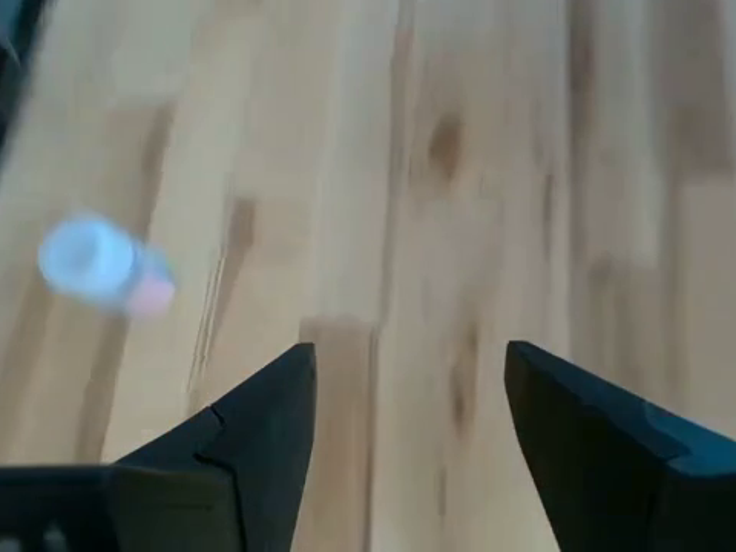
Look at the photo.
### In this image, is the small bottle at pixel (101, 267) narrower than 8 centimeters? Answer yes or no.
Yes

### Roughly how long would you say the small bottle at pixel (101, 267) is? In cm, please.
Approximately 6.2 centimeters

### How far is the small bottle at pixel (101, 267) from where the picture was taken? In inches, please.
Approximately 7.9 inches

